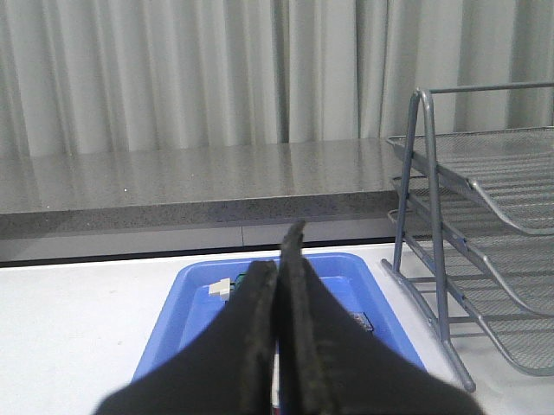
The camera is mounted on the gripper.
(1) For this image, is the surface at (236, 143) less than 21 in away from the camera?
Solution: no
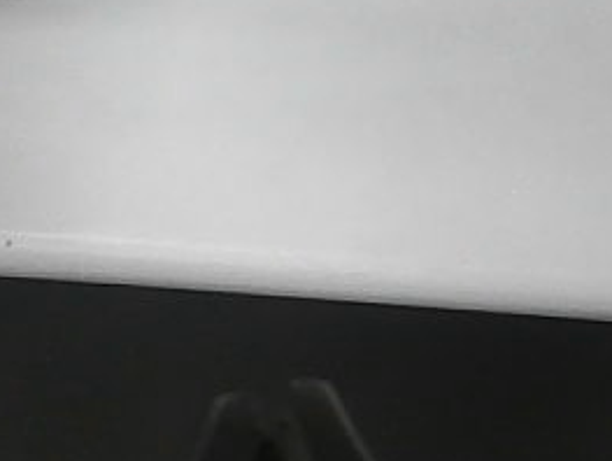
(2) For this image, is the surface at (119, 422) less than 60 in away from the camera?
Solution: yes
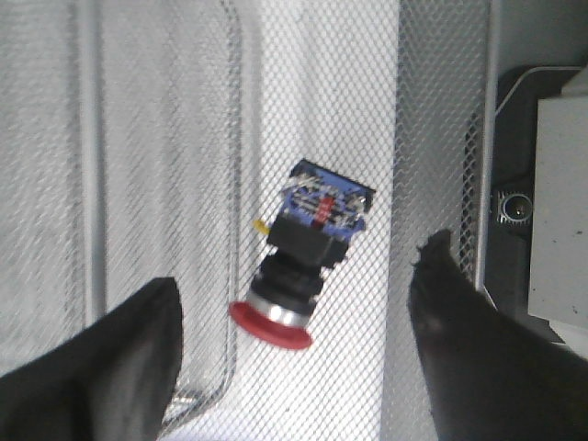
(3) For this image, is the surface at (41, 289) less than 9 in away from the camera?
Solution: no
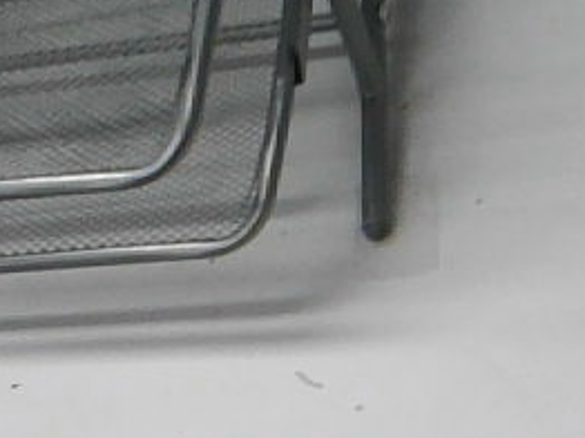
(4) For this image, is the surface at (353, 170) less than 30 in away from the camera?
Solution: yes
